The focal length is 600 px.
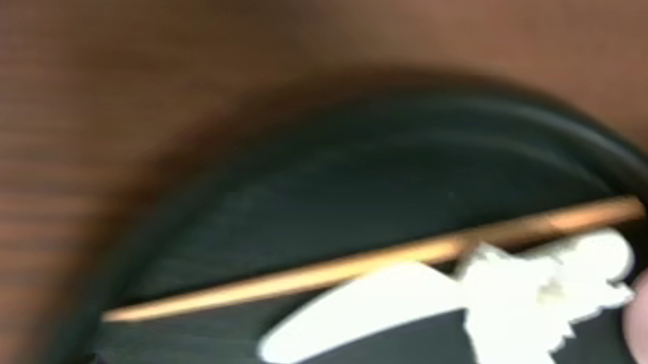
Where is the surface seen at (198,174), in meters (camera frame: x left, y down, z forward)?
(0.048, -0.003, 0.241)

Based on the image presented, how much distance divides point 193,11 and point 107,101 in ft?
0.166

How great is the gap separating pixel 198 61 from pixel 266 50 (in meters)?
0.028

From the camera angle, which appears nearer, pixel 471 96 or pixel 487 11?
pixel 471 96

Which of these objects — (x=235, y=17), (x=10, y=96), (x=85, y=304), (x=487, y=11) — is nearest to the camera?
(x=85, y=304)

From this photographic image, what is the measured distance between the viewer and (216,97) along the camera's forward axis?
249mm

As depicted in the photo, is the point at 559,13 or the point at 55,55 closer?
the point at 55,55

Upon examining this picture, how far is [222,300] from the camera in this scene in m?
0.233

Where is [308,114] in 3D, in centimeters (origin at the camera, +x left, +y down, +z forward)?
(0.6, -2.9, 25.3)

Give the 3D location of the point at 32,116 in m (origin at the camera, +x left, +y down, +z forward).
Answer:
(0.107, -0.024, 0.232)

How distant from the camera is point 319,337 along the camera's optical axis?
236mm

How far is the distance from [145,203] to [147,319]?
4.3cm

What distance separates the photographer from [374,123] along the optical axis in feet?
0.821

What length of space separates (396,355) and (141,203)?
0.118 meters

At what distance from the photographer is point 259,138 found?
0.248 metres

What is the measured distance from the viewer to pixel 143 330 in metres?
0.226

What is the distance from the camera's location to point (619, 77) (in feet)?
0.985

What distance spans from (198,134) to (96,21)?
0.193 feet

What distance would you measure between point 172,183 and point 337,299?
78 mm

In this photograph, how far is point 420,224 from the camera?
0.255 m

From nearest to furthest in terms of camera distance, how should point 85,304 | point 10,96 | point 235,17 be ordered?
point 85,304
point 10,96
point 235,17

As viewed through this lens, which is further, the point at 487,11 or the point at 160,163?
the point at 487,11

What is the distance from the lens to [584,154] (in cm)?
27.0
